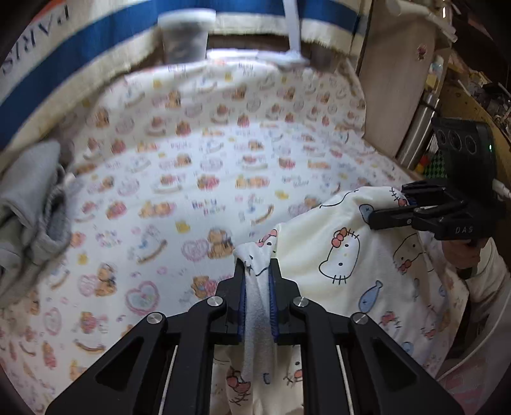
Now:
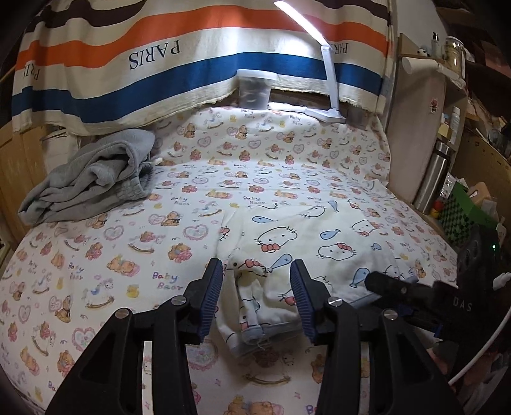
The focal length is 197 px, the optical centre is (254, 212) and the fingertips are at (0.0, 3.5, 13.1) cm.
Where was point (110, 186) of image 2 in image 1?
[20, 262]
